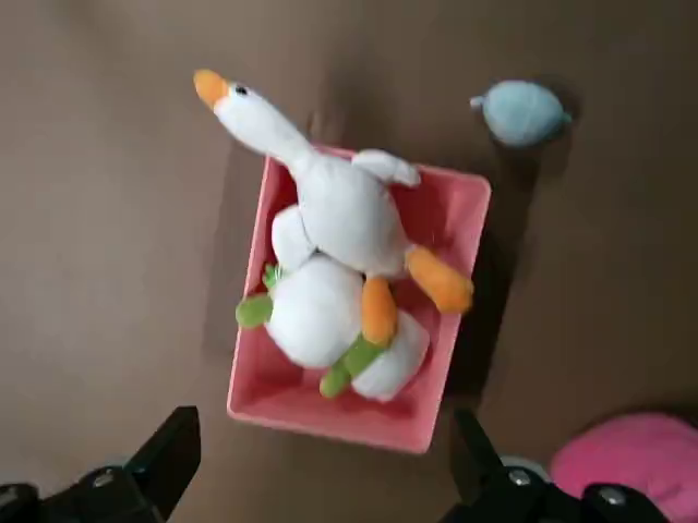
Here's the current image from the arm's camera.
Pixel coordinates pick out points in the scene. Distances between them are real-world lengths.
- Distance, point column 478, row 105 to point column 221, row 57?
- 32.5 cm.
- camera to point column 221, row 57 distance pls
- 52.9 cm.
- Point column 674, row 102 is how far from the camera?
- 52.0 cm.
- Figure out whether point column 298, row 178 or point column 478, row 105 is nearer the camera.
- Point column 298, row 178.
- the depth at point column 381, row 77?
- 52.6 cm.
- What's the camera's distance to point column 647, row 238?
- 54.3 cm.
- Measure the straight-line distance from point column 298, row 178 to point column 647, row 238.
- 45.5 cm.
